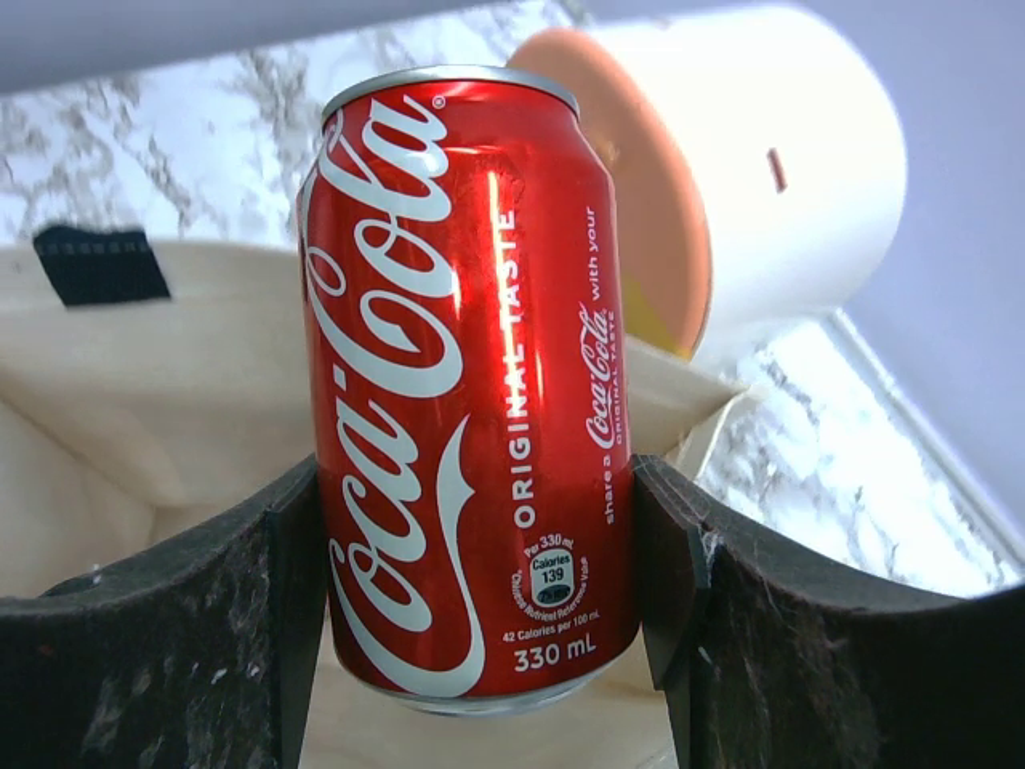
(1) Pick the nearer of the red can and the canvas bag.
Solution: The red can.
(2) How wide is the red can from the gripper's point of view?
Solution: 5.6 centimetres.
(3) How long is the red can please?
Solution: 10.8 centimetres.
